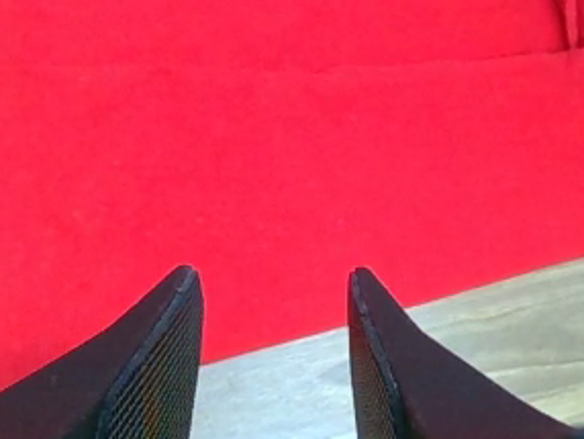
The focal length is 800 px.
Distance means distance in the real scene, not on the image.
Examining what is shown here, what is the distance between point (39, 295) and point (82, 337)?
2.1 cm

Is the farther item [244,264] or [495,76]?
[495,76]

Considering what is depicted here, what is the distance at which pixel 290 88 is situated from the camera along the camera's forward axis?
33.4 cm

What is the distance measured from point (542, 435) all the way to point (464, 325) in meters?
0.297

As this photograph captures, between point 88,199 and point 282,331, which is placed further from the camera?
point 282,331

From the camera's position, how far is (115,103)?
11.72 inches

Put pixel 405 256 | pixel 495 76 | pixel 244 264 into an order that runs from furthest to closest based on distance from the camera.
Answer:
pixel 495 76, pixel 405 256, pixel 244 264

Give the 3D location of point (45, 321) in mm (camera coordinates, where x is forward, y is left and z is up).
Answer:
(272, 83, -34)

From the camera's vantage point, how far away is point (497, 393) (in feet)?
0.293

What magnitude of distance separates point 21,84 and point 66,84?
16 mm

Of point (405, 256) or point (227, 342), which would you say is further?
point (405, 256)

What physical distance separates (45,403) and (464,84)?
323mm

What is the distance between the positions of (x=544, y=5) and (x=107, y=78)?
24.4cm

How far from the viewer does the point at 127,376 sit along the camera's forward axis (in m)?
0.095

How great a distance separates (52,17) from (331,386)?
18.0 centimetres

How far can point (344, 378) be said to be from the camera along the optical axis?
1.086ft

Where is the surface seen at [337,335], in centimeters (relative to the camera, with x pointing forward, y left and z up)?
(33.2, -1.9, -4.8)

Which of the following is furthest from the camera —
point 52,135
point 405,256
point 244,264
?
point 405,256

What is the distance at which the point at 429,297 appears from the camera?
1.157 ft

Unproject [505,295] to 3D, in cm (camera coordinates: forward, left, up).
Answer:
(37.8, -10.1, -3.6)

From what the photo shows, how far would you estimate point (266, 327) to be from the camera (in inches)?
12.29

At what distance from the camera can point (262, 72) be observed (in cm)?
32.9

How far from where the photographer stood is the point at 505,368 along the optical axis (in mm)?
372
